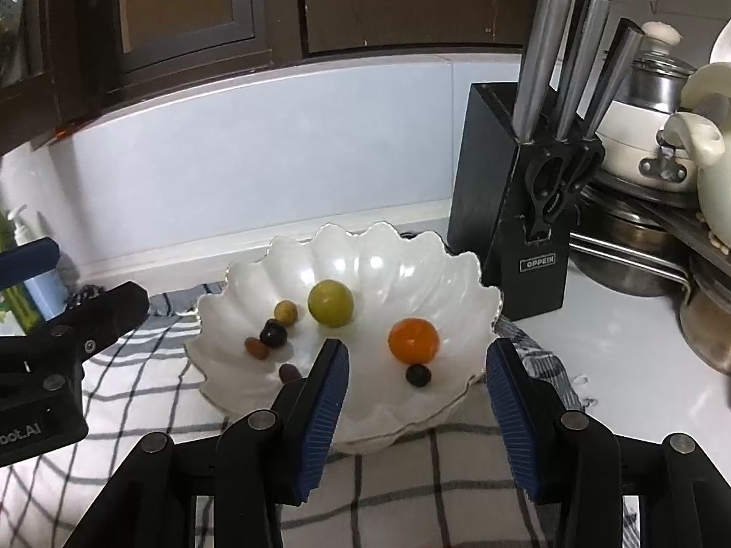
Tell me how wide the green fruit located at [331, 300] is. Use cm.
4.7

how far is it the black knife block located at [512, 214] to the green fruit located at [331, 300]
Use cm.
19.3

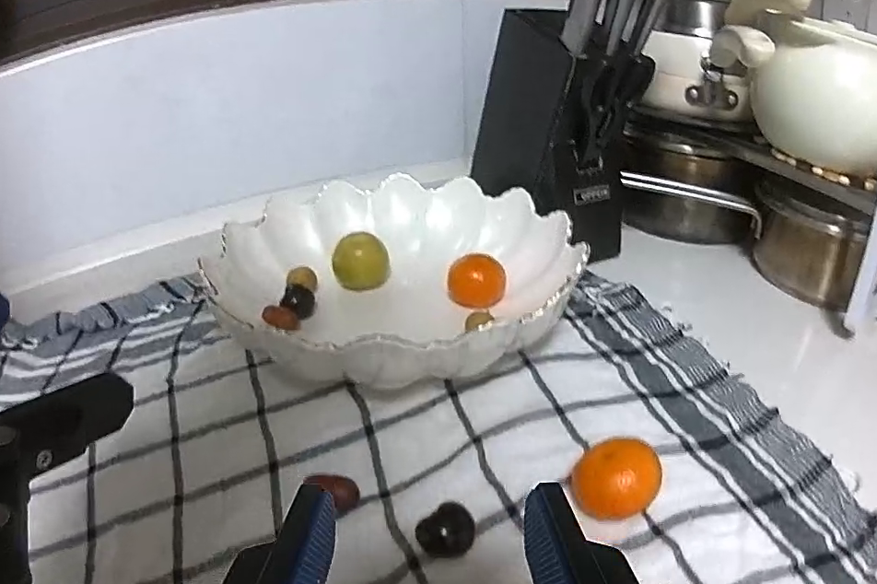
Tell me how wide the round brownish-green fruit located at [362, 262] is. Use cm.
4.8

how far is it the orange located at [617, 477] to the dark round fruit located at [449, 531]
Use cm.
8.6

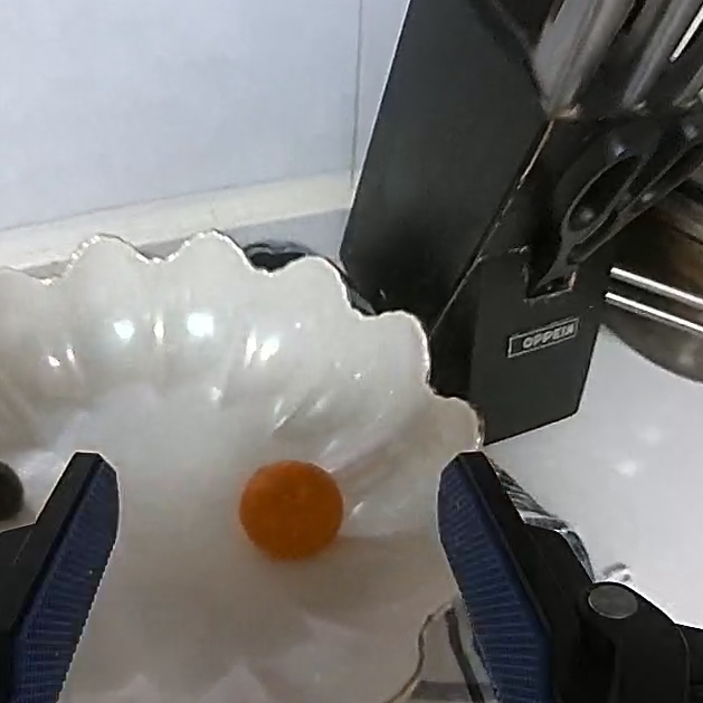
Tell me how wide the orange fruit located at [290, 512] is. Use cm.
4.5

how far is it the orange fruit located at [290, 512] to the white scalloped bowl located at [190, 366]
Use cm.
11.4

